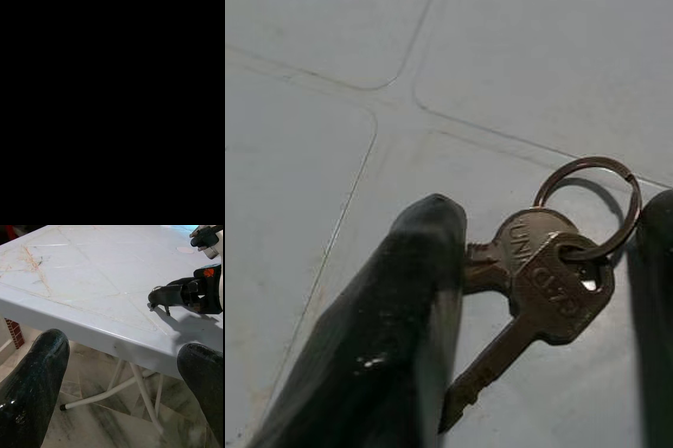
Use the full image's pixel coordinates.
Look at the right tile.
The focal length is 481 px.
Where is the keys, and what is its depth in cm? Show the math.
Position in the image: (540, 275)
Endpoints: (486, 243), (571, 342)
Size in the image = √((571 - 486)² + (342 - 243)²) = 130 px
Actual size ≈ 2.8 cm
Depth = focal length · actual size / size in the image = 481 · 2.8 / 130 = 10.4 cm
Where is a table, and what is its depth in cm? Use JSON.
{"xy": [607, 36], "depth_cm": 14.2}
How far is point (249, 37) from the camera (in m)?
0.143
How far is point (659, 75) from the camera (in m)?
0.135
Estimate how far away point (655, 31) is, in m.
0.143
